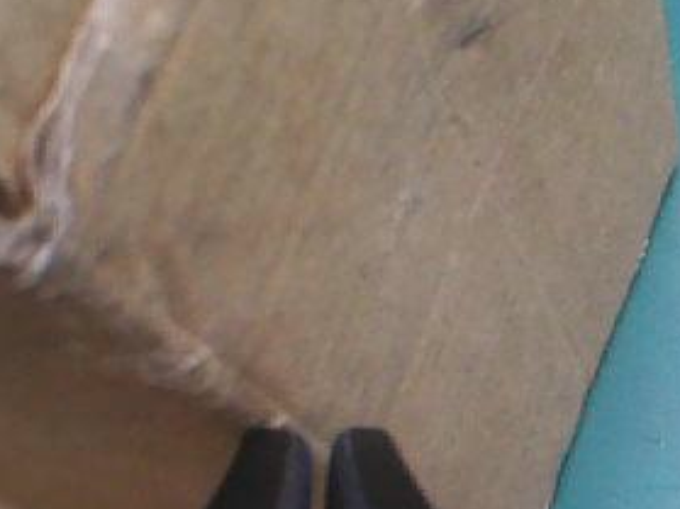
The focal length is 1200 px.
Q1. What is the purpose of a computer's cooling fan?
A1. It moves air to carry heat away from the computer's components.

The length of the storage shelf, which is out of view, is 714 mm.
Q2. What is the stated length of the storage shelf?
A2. 714 mm

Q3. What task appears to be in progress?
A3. The gripper appears to be positioned at a brown, cardboard-like object, but the exact task is unclear.

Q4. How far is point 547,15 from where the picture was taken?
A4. 16.0 centimetres

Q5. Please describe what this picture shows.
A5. The picture is a blurry close-up of a brown, worn, cardboard-like surface with a rough, torn-looking ridge on the left, a teal area along the right side, and two dark gripper tips at the bottom.

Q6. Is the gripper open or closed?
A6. The gripper appears nearly closed, with only a narrow gap between its tips.

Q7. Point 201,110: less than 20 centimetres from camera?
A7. yes

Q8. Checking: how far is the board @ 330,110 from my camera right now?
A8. 11.8 centimetres

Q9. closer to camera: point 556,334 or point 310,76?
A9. point 310,76

